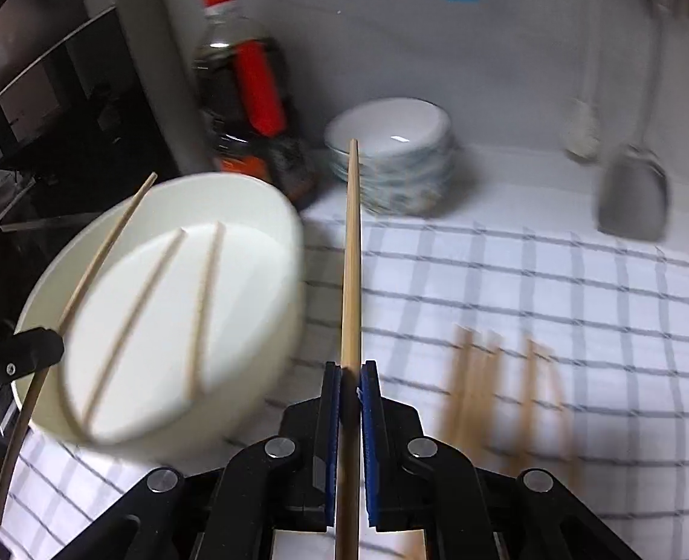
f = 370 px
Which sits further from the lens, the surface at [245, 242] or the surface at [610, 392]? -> surface at [245, 242]
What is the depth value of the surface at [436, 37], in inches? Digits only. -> 12.4
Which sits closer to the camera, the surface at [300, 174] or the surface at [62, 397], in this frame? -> surface at [62, 397]
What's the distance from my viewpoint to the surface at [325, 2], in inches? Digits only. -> 12.3
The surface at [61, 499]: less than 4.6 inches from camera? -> No.
